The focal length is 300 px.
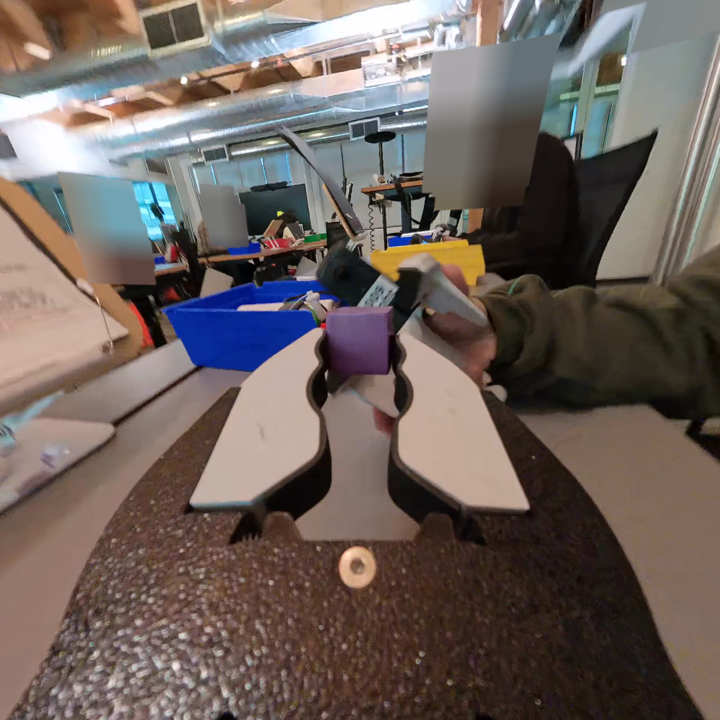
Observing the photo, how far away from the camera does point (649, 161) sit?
298.3cm

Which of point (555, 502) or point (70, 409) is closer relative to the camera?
point (555, 502)

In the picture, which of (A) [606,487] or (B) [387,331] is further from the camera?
(A) [606,487]

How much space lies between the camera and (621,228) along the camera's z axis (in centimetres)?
322.6

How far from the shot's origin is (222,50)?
2.977 metres

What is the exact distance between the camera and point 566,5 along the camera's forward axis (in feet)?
9.628

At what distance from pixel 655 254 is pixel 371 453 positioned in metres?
4.439

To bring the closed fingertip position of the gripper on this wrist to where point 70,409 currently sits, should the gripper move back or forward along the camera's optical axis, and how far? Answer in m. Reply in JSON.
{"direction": "forward", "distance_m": 0.281}

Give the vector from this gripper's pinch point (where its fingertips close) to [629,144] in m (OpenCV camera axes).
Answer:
(0.797, -0.624, 0.749)

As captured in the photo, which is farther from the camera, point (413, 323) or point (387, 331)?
point (413, 323)

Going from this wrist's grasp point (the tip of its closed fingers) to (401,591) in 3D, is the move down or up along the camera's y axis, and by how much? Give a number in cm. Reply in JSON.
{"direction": "down", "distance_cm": 4.6}

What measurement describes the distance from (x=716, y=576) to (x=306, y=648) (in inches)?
9.55

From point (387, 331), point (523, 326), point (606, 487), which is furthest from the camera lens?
point (523, 326)

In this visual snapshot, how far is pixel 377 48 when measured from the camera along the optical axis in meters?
4.254

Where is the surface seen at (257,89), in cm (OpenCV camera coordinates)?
(-165.0, -434.3, 484.2)

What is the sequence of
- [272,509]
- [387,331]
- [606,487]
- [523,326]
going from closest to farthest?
1. [272,509]
2. [387,331]
3. [606,487]
4. [523,326]

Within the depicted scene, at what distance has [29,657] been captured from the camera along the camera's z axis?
163 millimetres

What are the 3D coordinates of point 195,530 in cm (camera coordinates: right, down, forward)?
(-3.1, 3.3, 5.8)

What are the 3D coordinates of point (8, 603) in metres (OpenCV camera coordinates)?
(-0.221, 0.153, 0.190)

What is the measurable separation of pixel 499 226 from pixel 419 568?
46.53 inches

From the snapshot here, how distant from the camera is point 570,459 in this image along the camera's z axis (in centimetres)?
24.5

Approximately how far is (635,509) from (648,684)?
22.1cm

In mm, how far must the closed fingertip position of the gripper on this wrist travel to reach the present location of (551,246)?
998

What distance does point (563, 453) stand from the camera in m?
0.251

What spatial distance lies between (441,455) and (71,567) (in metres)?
0.283

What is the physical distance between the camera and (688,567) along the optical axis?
0.544 ft

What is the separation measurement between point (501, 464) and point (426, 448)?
0.017 meters
